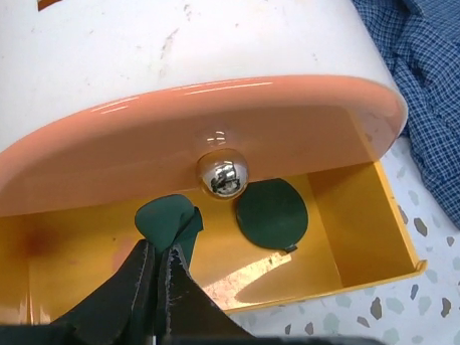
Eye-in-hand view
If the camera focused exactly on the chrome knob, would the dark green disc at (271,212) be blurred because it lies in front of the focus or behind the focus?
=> behind the focus
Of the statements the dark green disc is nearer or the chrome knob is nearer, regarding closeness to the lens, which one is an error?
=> the dark green disc is nearer
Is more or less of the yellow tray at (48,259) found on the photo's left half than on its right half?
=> more
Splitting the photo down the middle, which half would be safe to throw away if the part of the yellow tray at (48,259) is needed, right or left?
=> right
